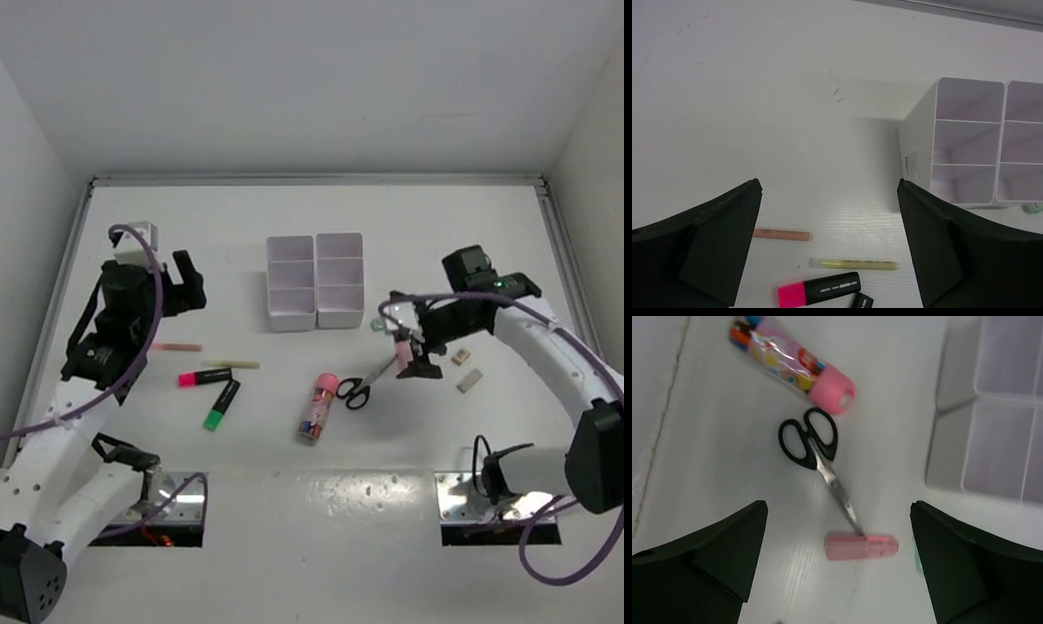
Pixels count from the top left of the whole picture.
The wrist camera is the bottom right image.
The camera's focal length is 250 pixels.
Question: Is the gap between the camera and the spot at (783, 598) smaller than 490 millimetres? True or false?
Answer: true

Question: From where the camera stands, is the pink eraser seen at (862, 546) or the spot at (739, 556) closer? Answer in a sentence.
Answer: Of the pink eraser seen at (862, 546) and the spot at (739, 556), the lower depth value goes to the spot at (739, 556).

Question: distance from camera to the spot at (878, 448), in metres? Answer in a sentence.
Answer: Looking through the camera, the spot at (878, 448) is about 0.296 metres away.

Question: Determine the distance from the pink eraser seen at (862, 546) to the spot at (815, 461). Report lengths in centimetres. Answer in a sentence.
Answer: The distance separating the pink eraser seen at (862, 546) and the spot at (815, 461) is roughly 10.7 centimetres.

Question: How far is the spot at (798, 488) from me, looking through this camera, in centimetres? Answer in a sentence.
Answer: The spot at (798, 488) has a depth from the camera of 27.7 centimetres.

